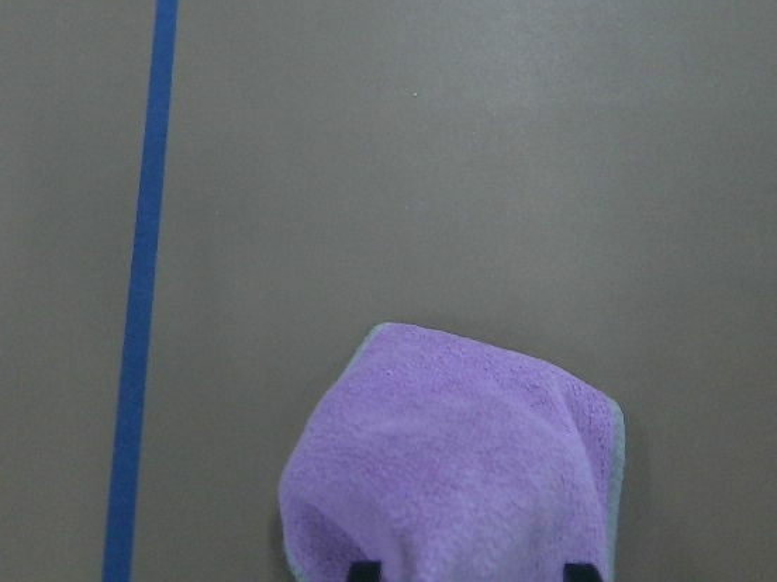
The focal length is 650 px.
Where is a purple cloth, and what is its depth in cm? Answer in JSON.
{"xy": [455, 458], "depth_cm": 19.8}
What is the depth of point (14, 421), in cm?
25.1
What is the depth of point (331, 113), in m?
0.297
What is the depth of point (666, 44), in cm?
31.6
